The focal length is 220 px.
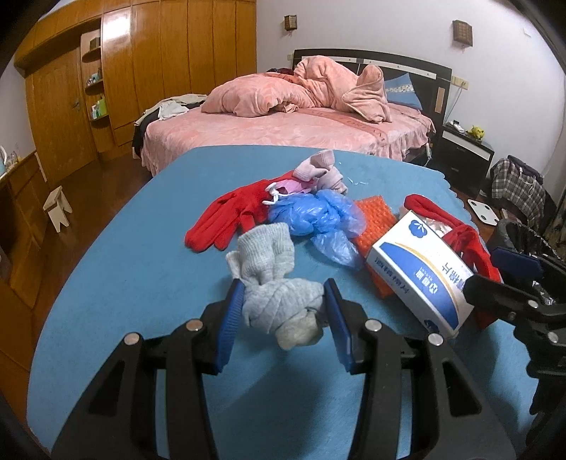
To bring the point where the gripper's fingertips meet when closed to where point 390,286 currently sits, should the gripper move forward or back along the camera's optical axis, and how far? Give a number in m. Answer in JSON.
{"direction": "forward", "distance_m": 0.032}

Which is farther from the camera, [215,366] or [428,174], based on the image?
[428,174]

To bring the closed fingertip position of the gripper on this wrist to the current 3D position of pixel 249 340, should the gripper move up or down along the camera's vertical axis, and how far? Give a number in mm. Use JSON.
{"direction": "down", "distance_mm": 47}

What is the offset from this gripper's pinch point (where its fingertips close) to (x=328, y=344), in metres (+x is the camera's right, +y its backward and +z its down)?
(0.033, -0.016, 0.049)

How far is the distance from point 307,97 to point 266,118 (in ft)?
1.270

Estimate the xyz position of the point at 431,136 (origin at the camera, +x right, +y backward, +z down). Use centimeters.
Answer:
(124.3, -139.7, -80.9)

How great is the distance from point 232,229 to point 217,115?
98.1 centimetres

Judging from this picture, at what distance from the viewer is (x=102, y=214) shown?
1203 millimetres

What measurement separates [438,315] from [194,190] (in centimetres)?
34.1

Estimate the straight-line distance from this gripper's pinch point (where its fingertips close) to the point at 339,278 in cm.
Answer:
8.1

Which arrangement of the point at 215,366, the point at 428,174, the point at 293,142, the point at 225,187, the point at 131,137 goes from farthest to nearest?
the point at 131,137
the point at 293,142
the point at 428,174
the point at 225,187
the point at 215,366

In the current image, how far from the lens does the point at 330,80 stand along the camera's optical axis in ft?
3.222

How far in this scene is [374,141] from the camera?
2.530 feet

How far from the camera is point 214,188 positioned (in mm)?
314

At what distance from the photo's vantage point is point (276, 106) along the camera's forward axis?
0.958 metres

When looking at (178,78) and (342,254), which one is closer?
(342,254)

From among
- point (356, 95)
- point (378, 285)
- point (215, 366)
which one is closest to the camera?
point (215, 366)

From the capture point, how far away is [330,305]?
0.325 feet

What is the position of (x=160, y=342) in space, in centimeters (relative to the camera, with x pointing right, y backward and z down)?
(-4.9, -6.8, 4.4)

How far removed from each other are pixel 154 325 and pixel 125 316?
36mm

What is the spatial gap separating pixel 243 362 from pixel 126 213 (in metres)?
0.281

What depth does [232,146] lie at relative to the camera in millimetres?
457

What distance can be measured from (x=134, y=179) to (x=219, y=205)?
76.42 inches

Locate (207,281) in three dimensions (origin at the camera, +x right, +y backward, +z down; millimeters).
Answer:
(-71, -189, 45)

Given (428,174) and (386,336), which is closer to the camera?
(386,336)

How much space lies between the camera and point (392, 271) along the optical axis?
0.153m

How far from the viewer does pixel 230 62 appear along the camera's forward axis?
7.998ft
